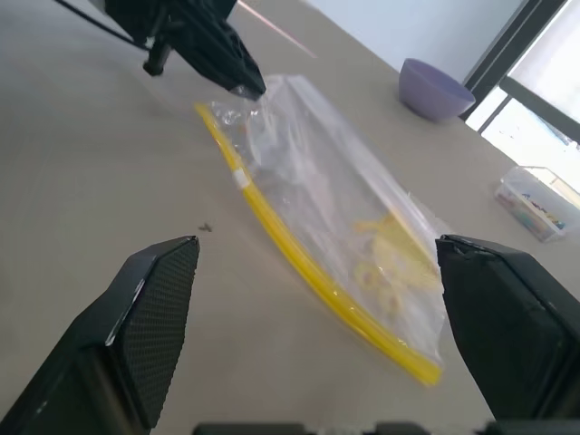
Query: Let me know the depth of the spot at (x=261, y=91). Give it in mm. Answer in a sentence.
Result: The photo places the spot at (x=261, y=91) at a depth of 267 millimeters.
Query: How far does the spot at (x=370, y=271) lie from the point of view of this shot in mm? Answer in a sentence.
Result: The camera depth at the spot at (x=370, y=271) is 269 millimeters.
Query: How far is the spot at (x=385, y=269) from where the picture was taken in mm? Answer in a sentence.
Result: In this image, the depth of the spot at (x=385, y=269) is roughly 277 millimeters.
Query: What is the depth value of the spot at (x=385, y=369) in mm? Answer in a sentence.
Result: The camera sees the spot at (x=385, y=369) at a depth of 214 millimeters.
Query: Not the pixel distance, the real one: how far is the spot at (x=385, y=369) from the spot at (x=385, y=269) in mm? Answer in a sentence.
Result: In the real scene, the spot at (x=385, y=369) and the spot at (x=385, y=269) are separated by 83 millimeters, point to point.
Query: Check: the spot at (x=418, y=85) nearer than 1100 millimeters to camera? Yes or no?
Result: Yes.
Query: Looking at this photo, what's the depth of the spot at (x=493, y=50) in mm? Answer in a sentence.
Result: The z-distance from the camera to the spot at (x=493, y=50) is 802 millimeters.
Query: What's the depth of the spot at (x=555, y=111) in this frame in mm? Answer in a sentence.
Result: The range from the camera to the spot at (x=555, y=111) is 798 millimeters.
